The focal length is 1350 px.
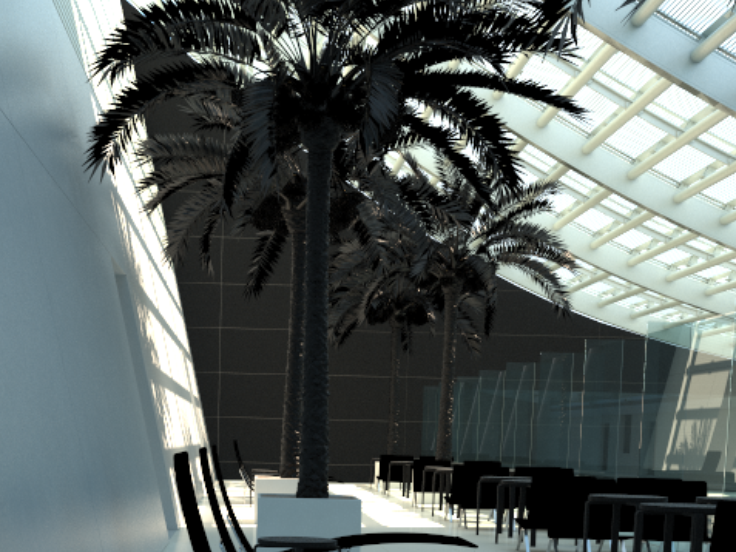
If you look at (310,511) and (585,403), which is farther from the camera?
(585,403)

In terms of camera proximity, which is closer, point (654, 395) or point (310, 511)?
point (310, 511)

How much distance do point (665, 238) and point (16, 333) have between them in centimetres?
2371

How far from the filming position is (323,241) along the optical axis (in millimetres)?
13630

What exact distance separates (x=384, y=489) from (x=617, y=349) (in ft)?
40.0

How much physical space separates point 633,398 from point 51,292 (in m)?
10.8

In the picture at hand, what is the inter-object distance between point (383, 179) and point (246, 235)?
67.6ft

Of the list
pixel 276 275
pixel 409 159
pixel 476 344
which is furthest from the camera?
pixel 276 275

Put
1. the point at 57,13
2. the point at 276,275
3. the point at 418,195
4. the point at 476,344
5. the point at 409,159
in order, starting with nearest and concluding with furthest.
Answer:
the point at 57,13, the point at 418,195, the point at 409,159, the point at 476,344, the point at 276,275

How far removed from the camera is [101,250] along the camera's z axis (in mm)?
14147

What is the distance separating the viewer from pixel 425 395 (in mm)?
35773

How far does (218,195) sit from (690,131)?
8.04 metres

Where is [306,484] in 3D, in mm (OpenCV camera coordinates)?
(-596, 2028, 13278)

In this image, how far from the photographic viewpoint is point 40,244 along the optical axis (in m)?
9.21

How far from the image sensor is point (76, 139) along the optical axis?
1404 cm

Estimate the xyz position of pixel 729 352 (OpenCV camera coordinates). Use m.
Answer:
(3.81, 0.84, 14.83)

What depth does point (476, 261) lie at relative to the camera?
2602cm

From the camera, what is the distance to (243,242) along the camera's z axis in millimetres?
38333

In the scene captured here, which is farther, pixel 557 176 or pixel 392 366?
pixel 392 366

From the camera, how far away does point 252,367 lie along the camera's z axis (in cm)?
3797

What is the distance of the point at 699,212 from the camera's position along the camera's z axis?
2637cm

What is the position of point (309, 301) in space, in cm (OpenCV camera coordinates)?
(-58, 25, 1356)

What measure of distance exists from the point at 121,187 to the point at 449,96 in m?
7.98
